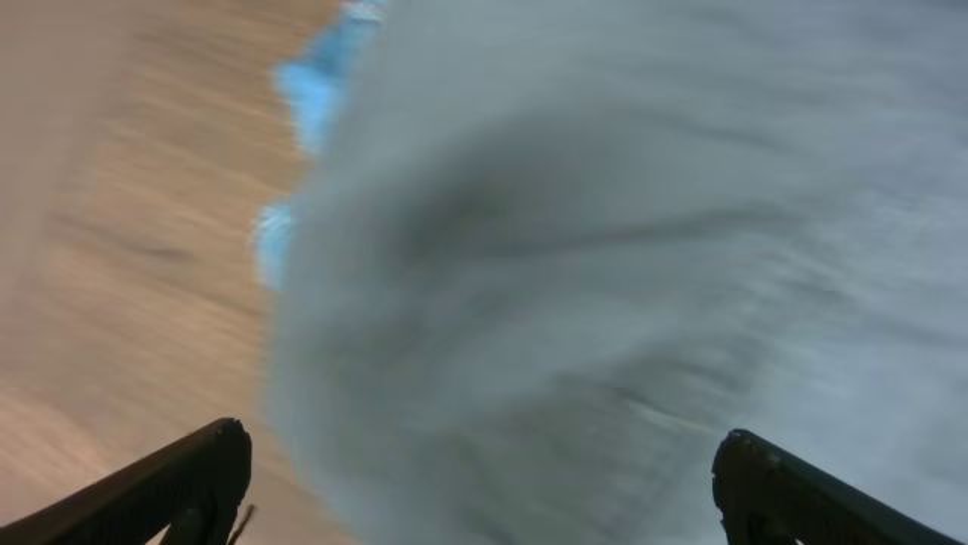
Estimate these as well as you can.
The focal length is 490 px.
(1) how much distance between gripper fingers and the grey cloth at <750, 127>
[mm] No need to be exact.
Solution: 180 mm
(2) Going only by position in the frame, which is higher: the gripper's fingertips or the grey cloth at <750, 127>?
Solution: the grey cloth at <750, 127>
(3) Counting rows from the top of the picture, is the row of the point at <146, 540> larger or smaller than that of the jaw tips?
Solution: larger
